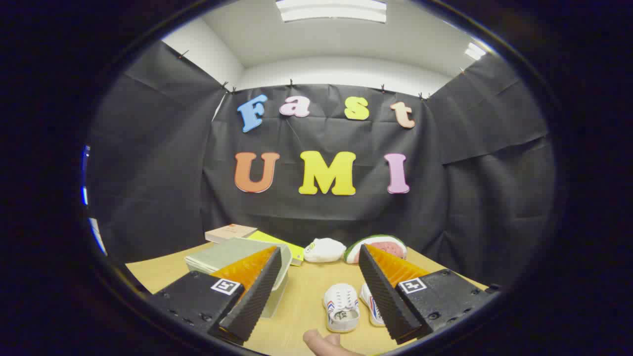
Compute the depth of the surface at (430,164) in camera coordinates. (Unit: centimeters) 90.4 centimeters.
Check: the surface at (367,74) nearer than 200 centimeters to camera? Yes.
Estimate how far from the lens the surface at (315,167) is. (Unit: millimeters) 944 millimeters.
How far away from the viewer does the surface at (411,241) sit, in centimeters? 87.1 centimeters.
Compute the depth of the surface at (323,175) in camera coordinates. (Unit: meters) 0.938 meters.
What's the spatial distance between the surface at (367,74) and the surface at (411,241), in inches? 64.3 inches.
